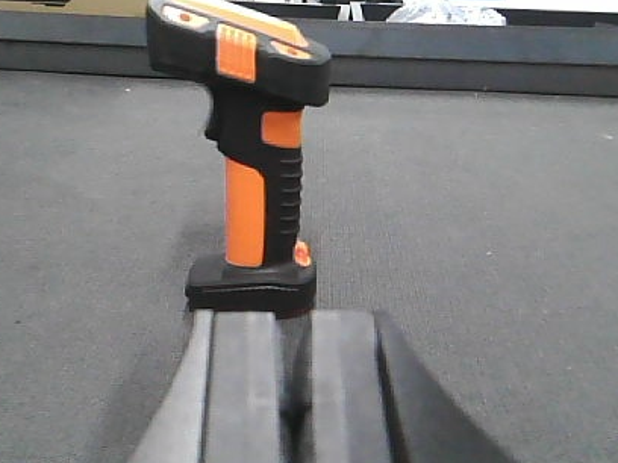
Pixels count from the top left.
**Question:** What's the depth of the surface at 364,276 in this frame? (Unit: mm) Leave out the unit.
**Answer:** 497

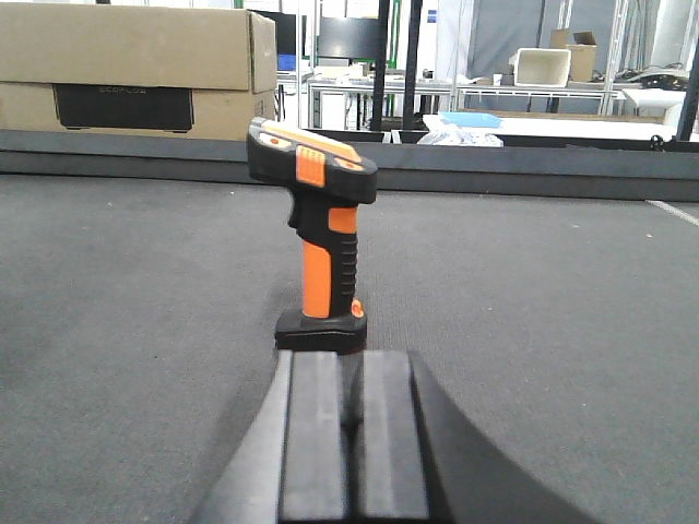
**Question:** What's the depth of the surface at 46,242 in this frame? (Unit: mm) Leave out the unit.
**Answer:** 674

